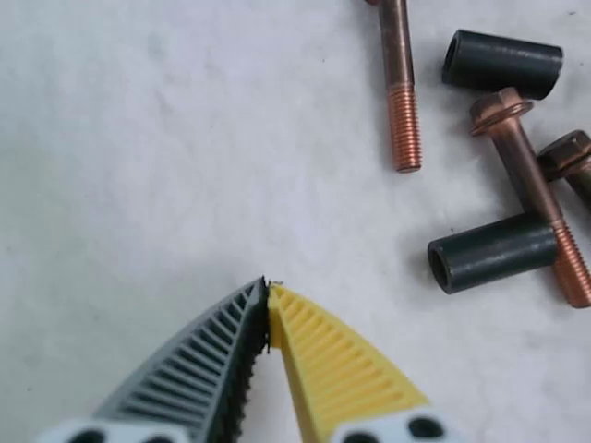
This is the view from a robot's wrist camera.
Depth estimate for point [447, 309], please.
By my estimate, point [447, 309] is 0.139 metres from the camera.
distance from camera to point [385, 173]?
Point [385, 173] appears at a camera distance of 0.148 metres.
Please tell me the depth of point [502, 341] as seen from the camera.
Point [502, 341] sits 0.136 metres from the camera.
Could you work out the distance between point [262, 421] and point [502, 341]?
distance from point [262, 421] to point [502, 341] is roughly 0.082 metres
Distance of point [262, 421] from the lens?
The estimated depth of point [262, 421] from the camera is 0.135 metres.
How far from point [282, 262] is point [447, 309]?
The actual distance between point [447, 309] and point [282, 262] is close to 0.057 metres.
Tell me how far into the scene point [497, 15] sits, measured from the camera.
The distance from the camera to point [497, 15] is 0.153 metres.
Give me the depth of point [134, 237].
Point [134, 237] has a depth from the camera of 0.149 metres.
